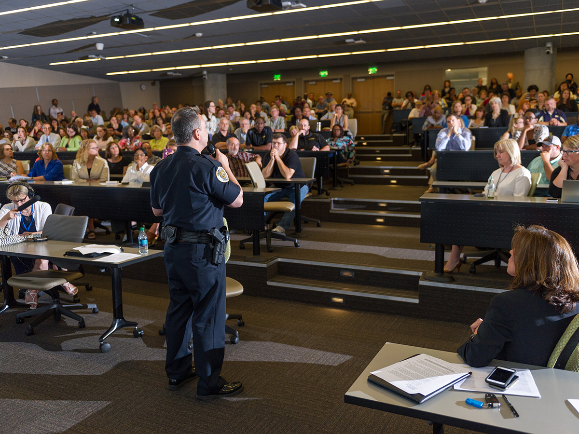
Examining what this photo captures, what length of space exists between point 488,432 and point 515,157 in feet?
10.4

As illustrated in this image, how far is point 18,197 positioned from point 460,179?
491cm

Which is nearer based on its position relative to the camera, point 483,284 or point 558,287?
point 558,287

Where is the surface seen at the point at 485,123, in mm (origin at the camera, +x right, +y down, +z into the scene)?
(3385, -1615, 7672)

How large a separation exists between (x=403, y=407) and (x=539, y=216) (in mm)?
2580

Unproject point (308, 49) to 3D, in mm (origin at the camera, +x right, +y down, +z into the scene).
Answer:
(536, -4789, 12797)

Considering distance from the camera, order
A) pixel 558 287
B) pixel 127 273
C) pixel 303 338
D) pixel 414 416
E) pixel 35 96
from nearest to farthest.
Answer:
pixel 414 416 < pixel 558 287 < pixel 303 338 < pixel 127 273 < pixel 35 96

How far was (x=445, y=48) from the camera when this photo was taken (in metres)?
12.8

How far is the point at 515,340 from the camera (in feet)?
5.14

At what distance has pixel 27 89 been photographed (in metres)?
15.0

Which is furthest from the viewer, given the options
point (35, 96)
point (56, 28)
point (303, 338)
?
point (35, 96)

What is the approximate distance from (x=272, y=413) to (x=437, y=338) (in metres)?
1.49

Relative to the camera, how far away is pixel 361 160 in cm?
954

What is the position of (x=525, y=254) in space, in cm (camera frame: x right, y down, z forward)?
(85, 14, 160)

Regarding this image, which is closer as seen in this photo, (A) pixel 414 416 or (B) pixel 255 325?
(A) pixel 414 416

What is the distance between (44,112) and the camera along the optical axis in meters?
15.6

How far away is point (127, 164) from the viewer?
23.6 feet

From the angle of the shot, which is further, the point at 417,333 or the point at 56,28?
the point at 56,28

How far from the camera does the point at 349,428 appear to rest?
227 centimetres

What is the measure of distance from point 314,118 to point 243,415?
8750mm

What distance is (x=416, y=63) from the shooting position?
15.0 metres

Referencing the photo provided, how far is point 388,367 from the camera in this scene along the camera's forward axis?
1527 millimetres

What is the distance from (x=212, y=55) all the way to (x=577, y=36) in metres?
9.89
